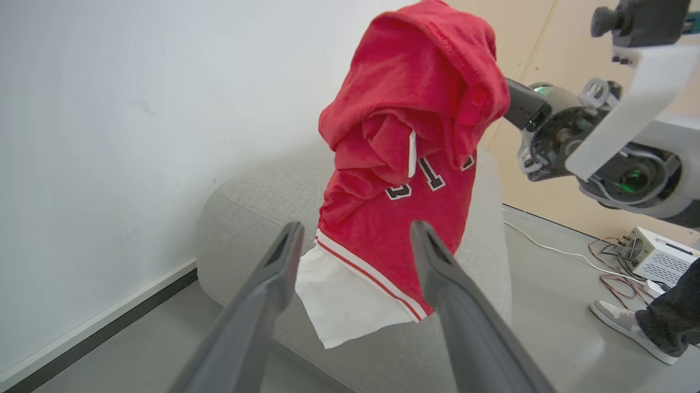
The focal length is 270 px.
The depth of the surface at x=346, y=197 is 9.7 inches.
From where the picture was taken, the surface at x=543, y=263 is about 42.1 inches away.
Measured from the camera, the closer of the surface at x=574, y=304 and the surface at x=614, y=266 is the surface at x=574, y=304.
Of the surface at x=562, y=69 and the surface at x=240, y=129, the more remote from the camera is the surface at x=562, y=69.
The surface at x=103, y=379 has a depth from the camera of 17.8 inches.
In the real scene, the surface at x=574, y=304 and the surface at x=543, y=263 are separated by 8.3 inches, point to point.
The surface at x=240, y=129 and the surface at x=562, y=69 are 51.4 inches apart.
